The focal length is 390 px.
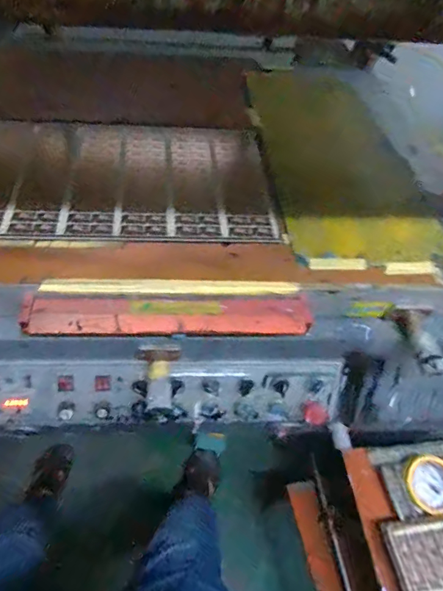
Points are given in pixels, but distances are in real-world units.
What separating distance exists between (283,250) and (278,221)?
62 mm

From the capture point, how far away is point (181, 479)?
132.6cm

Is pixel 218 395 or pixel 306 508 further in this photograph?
pixel 306 508

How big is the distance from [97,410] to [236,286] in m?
0.313

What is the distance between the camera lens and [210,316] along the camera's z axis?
0.543 meters

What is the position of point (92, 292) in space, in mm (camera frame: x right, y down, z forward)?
(-181, -6, 529)

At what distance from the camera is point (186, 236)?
1.959 ft

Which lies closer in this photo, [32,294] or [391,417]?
[32,294]

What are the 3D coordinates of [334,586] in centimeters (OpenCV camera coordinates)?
(23.1, 61.2, 93.1)

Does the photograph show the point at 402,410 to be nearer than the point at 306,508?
Yes

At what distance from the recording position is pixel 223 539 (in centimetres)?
127.4

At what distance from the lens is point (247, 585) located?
120.4 centimetres

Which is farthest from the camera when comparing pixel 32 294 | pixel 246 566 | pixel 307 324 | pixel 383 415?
pixel 246 566

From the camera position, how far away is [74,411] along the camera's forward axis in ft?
2.089

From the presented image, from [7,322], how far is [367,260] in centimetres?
54.6

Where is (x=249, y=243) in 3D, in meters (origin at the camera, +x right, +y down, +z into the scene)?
(0.040, -0.083, 0.609)

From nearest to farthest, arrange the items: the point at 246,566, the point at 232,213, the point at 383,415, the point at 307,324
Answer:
the point at 307,324 → the point at 232,213 → the point at 383,415 → the point at 246,566

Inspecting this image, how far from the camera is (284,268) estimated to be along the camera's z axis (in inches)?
23.54

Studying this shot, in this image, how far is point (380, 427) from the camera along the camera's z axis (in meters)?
0.771

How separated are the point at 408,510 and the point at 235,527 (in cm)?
65.8

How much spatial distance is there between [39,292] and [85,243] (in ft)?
0.331

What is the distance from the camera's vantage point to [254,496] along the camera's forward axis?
4.131 ft

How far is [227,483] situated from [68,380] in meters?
0.851
